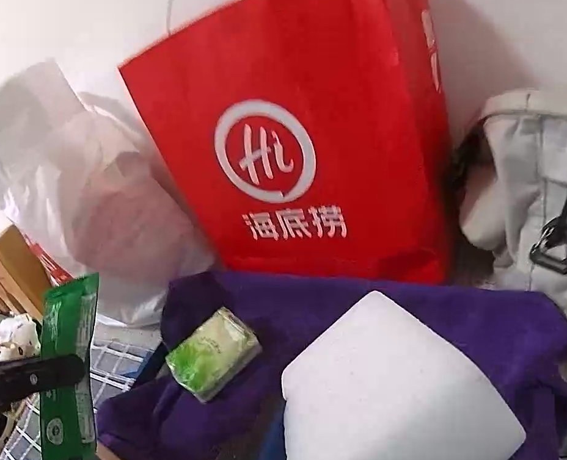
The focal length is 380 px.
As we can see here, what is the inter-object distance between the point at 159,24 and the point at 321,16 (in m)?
0.268

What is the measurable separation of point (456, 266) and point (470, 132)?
0.128 meters

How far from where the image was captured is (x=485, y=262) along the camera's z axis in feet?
1.023

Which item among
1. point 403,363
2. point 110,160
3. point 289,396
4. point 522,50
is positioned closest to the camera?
point 403,363

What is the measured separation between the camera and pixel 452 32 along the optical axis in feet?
0.891

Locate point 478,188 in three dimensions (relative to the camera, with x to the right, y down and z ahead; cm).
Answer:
(14.8, -3.8, 26.6)

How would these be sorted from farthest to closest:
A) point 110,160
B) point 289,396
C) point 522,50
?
1. point 110,160
2. point 522,50
3. point 289,396

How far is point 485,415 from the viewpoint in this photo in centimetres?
6.1

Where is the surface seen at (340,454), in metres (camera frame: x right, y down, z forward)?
(0.011, 0.049, 0.071)

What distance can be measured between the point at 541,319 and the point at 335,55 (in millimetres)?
218

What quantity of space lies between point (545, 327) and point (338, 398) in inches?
7.54

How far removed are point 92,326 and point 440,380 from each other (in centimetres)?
22.3

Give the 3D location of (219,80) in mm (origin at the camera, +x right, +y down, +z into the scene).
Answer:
(-50, -109, 258)

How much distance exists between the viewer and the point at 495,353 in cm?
21.8

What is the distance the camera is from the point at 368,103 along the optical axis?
0.736 feet

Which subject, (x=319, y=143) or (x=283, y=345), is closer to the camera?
(x=319, y=143)

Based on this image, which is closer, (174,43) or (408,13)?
(408,13)

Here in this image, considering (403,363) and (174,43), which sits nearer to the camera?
(403,363)

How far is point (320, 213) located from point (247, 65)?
0.413ft

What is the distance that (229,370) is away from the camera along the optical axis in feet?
0.981

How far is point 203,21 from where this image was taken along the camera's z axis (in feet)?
0.774

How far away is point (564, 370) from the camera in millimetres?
199

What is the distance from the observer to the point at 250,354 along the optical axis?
0.313m
